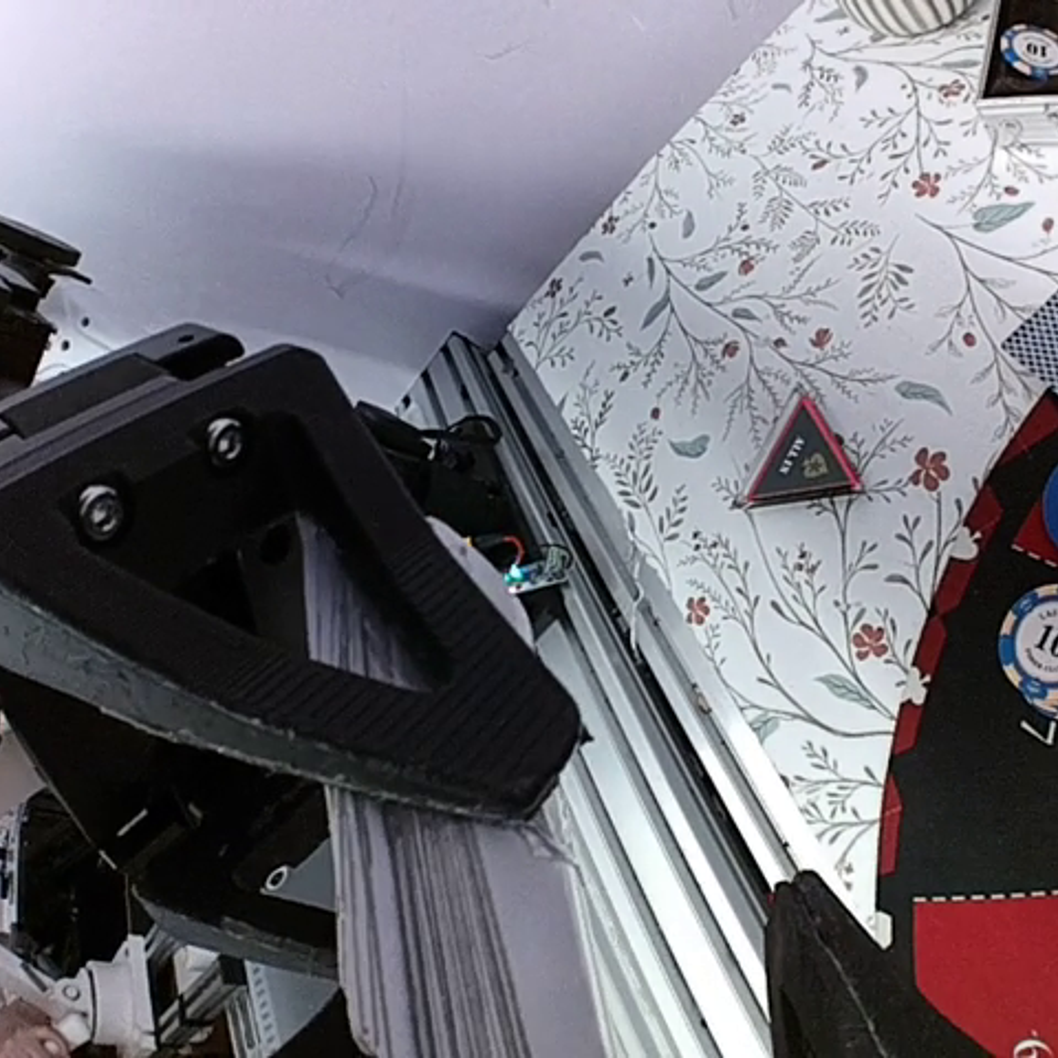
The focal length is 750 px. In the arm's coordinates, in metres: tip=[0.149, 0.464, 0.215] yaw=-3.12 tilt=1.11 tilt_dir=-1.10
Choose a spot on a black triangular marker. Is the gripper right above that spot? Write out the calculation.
Black triangular marker: at (807, 463)
Going straight down, the gripper lands at: (621, 909)
Error right in the image: about -0.049 m (as if seen from straight overhead; perspective puts the point's pixel right of the landing spot)
Error up in the image: about 0.185 m
Image right, in the arm's axes = (cos(yaw), sin(yaw)) = (cos(-3.12), sin(-3.12)) = (-1.000, -0.022)
Image up, in the arm's axes = (-sin(yaw), cos(yaw)) = (0.022, -1.000)
Move = error right * image right + error up * image up = -0.049 * (-1.000, -0.022) + 0.185 * (0.022, -1.000) = (0.053, -0.184) m
Target = tip + move = (0.149, 0.464) + (0.053, -0.184) = (0.202, 0.280) m
Length of the move = sqrt(0.053^2 + (-0.184)^2) = 0.191 m
Lined up (within 0.02 m)? 0.191 >= 0.02, so no
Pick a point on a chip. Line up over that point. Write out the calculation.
Chip: at (1037, 54)
Going straight down, the gripper lands at: (621, 909)
Error right in the image: about 0.145 m
Error up in the image: about 0.349 m
Image right, in the arm's axes = (cos(yaw), sin(yaw)) = (cos(-3.12), sin(-3.12)) = (-1.000, -0.022)
Image up, in the arm's axes = (-sin(yaw), cos(yaw)) = (0.022, -1.000)
Move = error right * image right + error up * image up = 0.145 * (-1.000, -0.022) + 0.349 * (0.022, -1.000) = (-0.137, -0.352) m
Target = tip + move = (0.149, 0.464) + (-0.137, -0.352) = (0.012, 0.112) m
Length of the move = sqrt((-0.137)^2 + (-0.352)^2) = 0.378 m
Already lined up (within 0.02 m)? 0.378 >= 0.02, so no
